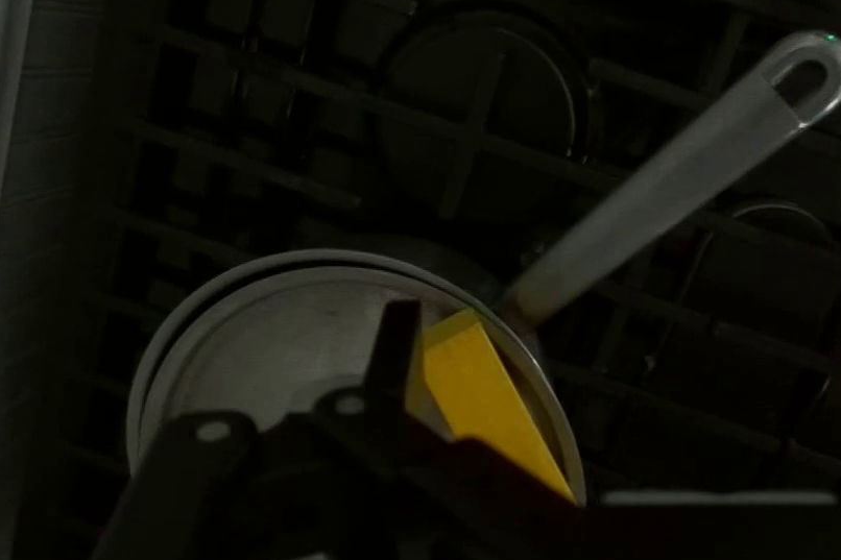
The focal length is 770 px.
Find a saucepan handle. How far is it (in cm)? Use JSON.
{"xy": [679, 180], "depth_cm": 26.7}
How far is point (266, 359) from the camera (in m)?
0.313
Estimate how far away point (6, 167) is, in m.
0.475
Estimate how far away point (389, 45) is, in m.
0.414
